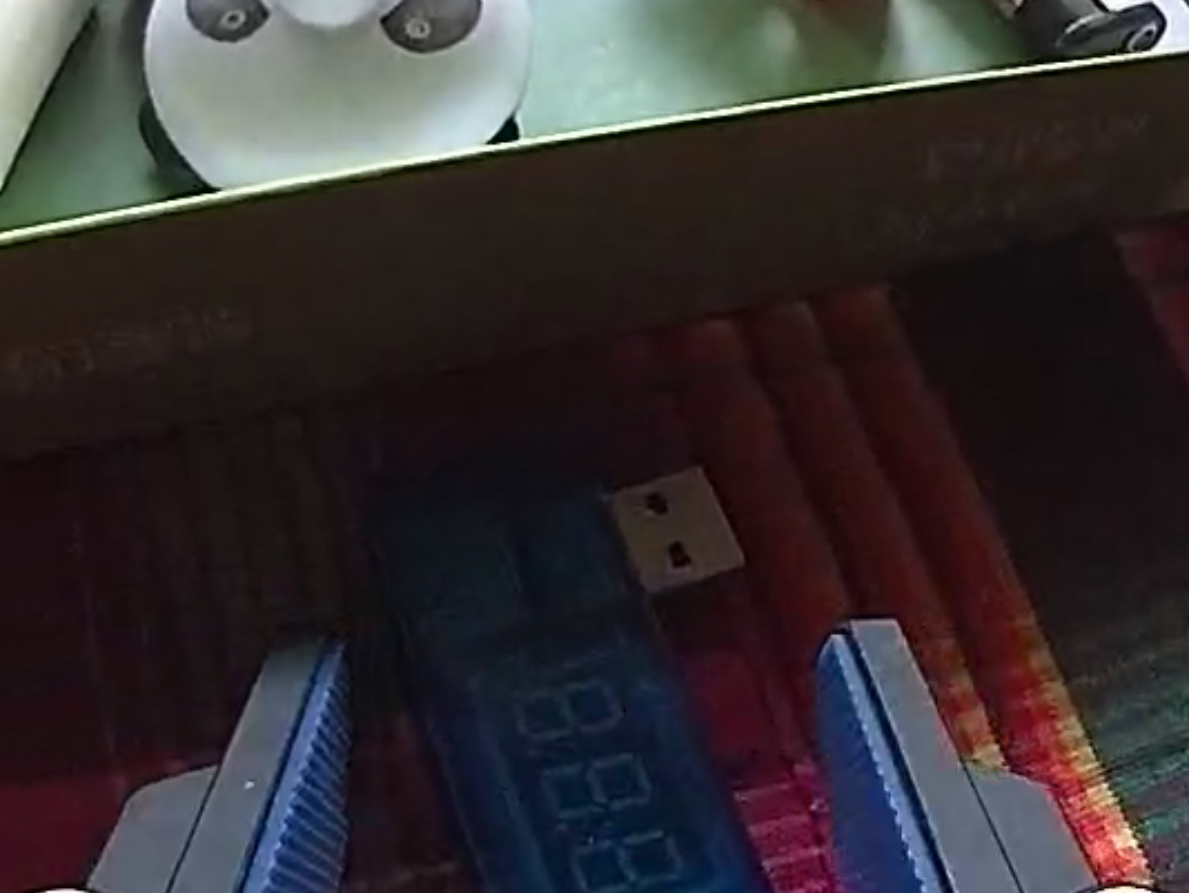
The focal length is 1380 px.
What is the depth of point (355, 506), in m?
0.14
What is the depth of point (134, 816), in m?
0.09
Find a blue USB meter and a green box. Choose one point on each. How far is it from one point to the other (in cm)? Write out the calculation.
Blue USB meter: pixel (582, 751), depth ≈ 11.5 cm
Green box: pixel (359, 348), depth ≈ 13.8 cm
Difference across the image ≈ 4.1 cm
Depth difference = 13.8 - 11.5 = 2.3 cm
Distance = sqrt(difference across the image^2 + depth difference^2) = sqrt(4.1^2 + 2.3^2) = 4.7 cm
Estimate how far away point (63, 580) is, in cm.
12.9
